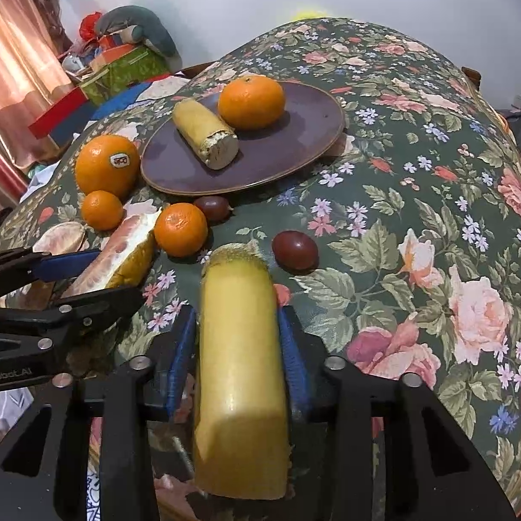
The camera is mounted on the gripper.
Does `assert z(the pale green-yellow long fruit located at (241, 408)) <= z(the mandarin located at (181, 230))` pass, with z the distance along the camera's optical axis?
Yes.
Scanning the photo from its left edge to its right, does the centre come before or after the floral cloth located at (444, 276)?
Before.
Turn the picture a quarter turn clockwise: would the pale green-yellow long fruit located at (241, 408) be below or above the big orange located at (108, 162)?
Below.
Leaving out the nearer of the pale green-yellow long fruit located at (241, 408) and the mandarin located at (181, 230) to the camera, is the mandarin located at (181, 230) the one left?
Yes.
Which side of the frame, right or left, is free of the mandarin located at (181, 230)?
Right.
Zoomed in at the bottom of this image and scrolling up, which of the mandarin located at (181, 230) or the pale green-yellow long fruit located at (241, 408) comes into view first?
The pale green-yellow long fruit.
